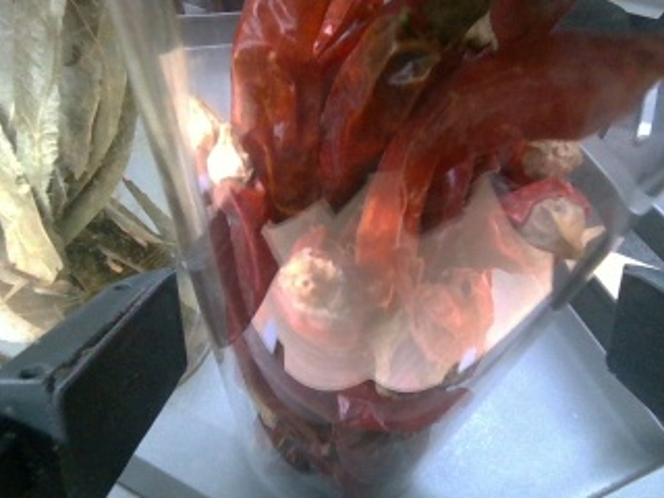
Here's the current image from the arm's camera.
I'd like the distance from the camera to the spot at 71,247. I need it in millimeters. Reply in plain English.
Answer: The spot at 71,247 sits about 102 millimeters away.
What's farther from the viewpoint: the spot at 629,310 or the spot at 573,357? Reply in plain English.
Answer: The spot at 573,357 is further.
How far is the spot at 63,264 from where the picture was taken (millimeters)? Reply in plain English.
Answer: Its depth is about 97 millimeters.
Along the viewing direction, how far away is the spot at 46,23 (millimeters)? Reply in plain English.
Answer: It's about 87 millimeters away.
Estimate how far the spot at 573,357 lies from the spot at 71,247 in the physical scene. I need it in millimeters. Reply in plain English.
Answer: My estimate is 162 millimeters.
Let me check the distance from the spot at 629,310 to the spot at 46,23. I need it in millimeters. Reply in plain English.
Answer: roughly 120 millimeters
